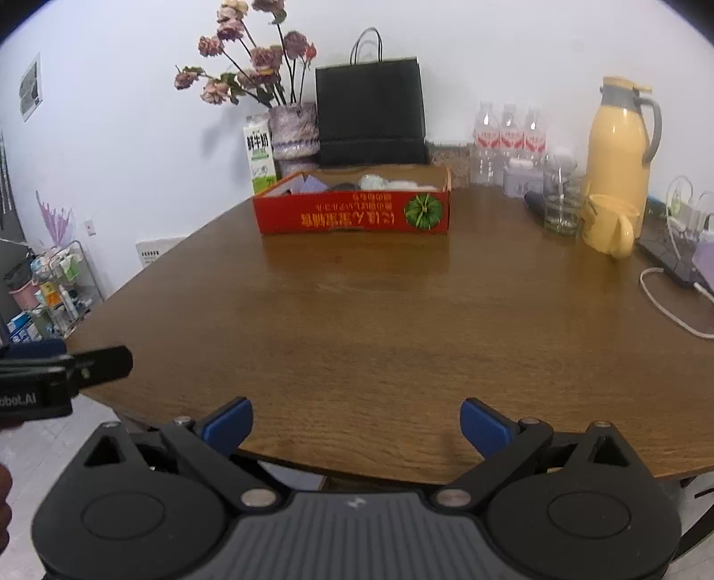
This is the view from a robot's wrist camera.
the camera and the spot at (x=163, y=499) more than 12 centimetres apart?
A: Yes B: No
B
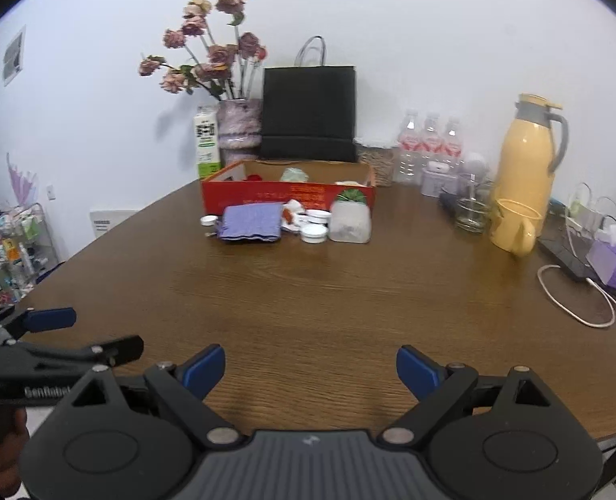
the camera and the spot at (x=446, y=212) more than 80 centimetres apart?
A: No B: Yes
A
